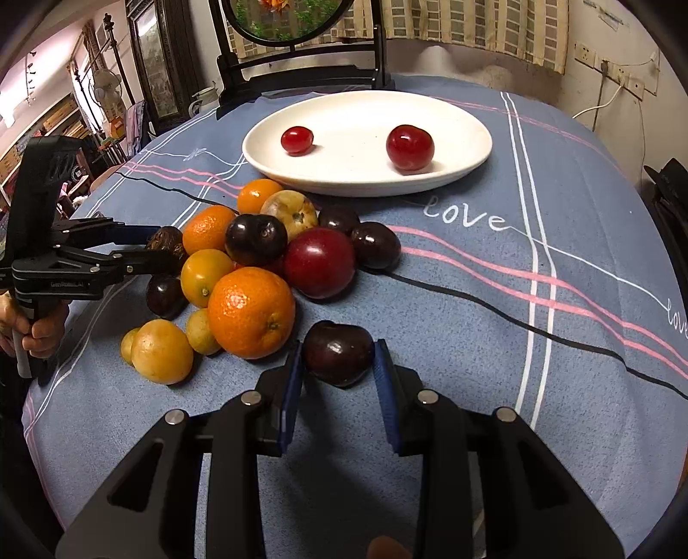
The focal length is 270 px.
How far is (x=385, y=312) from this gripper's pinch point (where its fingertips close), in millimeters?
32

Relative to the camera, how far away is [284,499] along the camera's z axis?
88 mm

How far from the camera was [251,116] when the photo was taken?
0.385 metres

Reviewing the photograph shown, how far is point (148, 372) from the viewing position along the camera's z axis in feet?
0.347

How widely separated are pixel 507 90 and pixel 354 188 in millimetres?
1010

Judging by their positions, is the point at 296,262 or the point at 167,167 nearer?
the point at 296,262

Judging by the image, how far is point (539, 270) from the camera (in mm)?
129

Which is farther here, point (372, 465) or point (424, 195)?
point (424, 195)

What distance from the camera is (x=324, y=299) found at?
15.1 centimetres

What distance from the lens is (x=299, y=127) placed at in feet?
0.769

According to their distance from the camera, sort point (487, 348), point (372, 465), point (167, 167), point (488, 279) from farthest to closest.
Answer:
point (167, 167) → point (488, 279) → point (487, 348) → point (372, 465)

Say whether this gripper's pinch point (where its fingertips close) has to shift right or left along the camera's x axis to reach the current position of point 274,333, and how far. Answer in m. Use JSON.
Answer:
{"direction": "left", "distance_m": 0.031}

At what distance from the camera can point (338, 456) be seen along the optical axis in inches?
3.90

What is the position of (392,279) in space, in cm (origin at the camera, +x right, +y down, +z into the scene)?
(3.0, -0.1, 15.3)

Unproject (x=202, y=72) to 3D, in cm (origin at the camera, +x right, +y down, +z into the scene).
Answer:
(-84.1, -126.8, 106.7)

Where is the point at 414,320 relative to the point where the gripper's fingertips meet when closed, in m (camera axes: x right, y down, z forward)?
(0.038, -0.016, 0.006)

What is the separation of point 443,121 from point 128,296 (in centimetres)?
37.6

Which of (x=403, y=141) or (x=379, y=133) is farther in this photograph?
(x=379, y=133)

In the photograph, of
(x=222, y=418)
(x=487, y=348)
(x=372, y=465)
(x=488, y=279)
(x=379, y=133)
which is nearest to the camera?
(x=222, y=418)

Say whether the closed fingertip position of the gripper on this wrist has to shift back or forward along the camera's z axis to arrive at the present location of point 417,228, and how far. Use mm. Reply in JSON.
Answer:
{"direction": "forward", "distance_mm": 38}

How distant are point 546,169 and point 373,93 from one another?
246mm

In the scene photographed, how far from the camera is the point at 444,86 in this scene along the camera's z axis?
37.5cm

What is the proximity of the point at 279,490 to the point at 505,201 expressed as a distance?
24.2cm

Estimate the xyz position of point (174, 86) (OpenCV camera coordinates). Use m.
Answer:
(-0.971, -1.140, 0.996)

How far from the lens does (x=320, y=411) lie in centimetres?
11.3

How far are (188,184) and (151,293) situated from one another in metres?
0.174

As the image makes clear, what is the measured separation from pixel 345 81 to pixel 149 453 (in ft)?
1.735
